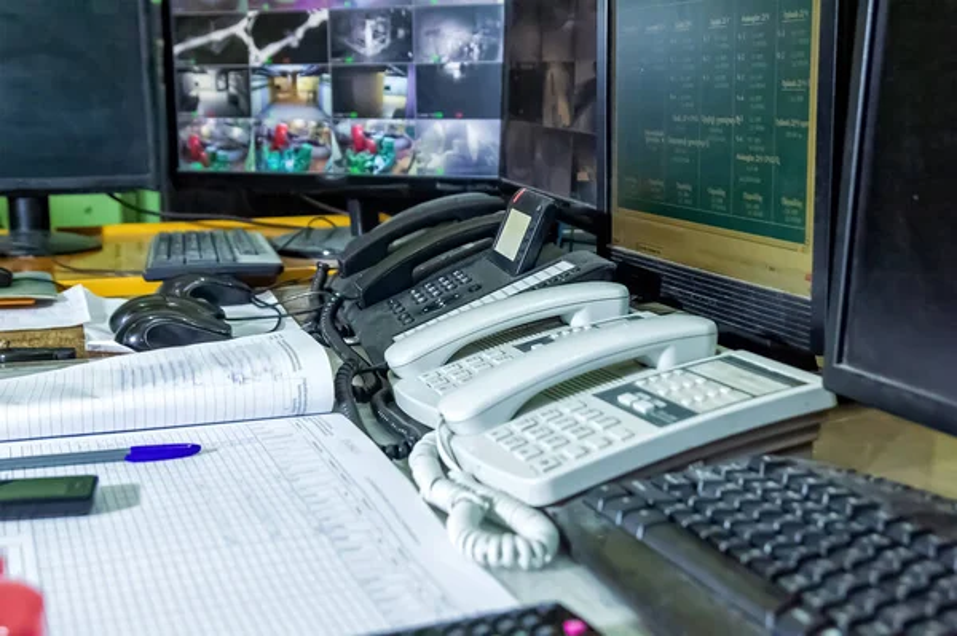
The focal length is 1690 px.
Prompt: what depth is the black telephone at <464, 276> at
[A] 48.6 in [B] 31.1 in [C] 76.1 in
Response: [A]

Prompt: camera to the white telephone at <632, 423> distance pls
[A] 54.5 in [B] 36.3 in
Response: [B]

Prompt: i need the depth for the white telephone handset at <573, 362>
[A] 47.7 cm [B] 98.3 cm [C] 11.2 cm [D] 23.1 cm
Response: [B]

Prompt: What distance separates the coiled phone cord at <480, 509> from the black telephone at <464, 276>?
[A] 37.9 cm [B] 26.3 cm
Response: [A]

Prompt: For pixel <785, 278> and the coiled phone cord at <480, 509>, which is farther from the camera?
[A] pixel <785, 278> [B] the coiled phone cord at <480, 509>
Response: [A]

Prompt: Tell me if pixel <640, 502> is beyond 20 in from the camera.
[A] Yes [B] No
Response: [A]

